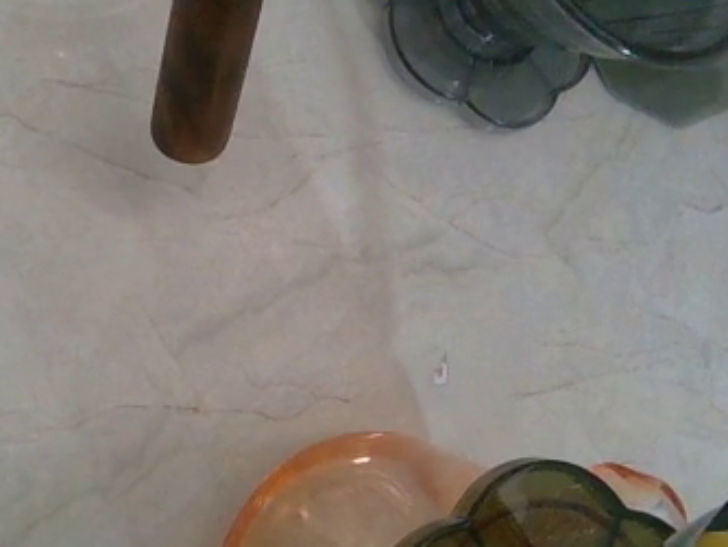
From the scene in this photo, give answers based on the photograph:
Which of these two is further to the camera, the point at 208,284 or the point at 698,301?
the point at 698,301

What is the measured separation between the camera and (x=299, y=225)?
0.918 feet

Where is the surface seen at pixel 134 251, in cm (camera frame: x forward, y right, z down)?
(25.0, -6.9, -0.7)

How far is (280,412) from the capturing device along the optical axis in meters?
0.266

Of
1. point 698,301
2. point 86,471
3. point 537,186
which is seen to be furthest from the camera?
point 698,301

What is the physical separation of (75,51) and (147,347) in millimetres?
93

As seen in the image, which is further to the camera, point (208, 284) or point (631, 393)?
point (631, 393)

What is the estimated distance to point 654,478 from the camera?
33.7 centimetres

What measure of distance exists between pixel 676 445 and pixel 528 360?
0.249 feet

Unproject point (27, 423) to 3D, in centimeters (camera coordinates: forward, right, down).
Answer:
(22.7, -9.3, 4.2)

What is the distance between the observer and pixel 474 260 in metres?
0.313

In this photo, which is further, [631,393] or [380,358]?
[631,393]

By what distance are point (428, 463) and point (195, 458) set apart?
0.265 ft

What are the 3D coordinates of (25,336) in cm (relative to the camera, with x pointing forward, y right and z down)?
(23.0, -9.5, 1.8)

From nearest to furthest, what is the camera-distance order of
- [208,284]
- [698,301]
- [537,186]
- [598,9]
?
1. [208,284]
2. [598,9]
3. [537,186]
4. [698,301]

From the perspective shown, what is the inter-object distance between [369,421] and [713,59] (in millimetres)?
150

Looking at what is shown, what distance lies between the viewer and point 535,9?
26.0 cm

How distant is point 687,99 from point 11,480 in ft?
0.940

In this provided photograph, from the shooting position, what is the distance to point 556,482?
19.5 centimetres

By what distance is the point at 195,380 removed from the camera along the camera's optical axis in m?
0.253

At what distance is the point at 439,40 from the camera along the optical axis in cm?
30.7

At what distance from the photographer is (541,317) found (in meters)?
0.324
